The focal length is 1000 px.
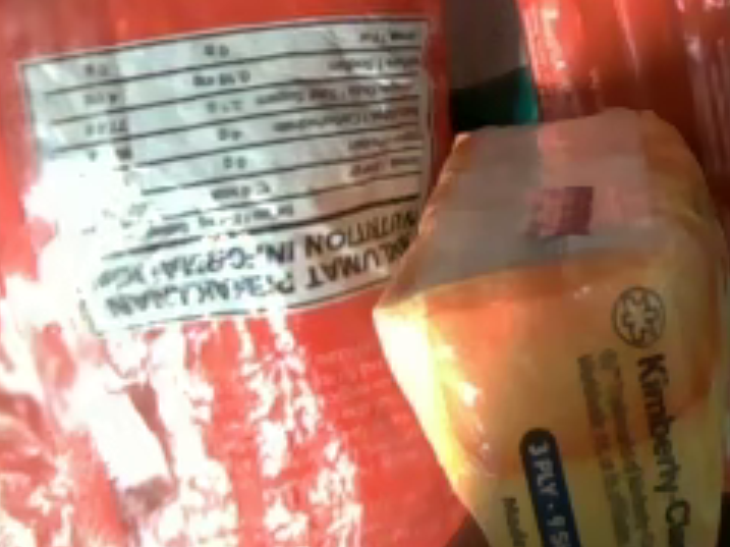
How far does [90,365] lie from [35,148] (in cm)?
2.4

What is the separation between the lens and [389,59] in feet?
0.367

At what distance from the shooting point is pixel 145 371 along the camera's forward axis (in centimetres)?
11.7

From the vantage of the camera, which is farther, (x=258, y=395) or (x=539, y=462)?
(x=258, y=395)

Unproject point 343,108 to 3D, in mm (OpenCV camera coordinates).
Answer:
(-2, -18, 110)

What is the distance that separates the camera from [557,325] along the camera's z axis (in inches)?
2.66

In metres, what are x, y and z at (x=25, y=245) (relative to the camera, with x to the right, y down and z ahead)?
(-0.035, -0.003, 0.117)

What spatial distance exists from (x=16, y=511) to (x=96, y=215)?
0.122ft

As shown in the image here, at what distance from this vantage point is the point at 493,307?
0.068 metres

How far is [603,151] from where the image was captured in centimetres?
9.5

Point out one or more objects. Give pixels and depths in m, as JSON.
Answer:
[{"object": "red pouch", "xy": [68, 200], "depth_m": 0.114}, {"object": "orange packet", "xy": [563, 337], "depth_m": 0.068}]

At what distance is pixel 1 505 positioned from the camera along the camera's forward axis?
0.127 metres

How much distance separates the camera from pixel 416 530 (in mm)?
116

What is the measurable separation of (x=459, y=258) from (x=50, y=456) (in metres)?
0.067

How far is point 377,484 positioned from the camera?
0.116 metres

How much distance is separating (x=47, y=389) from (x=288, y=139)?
39 mm

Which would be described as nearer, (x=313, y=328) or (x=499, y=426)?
(x=499, y=426)
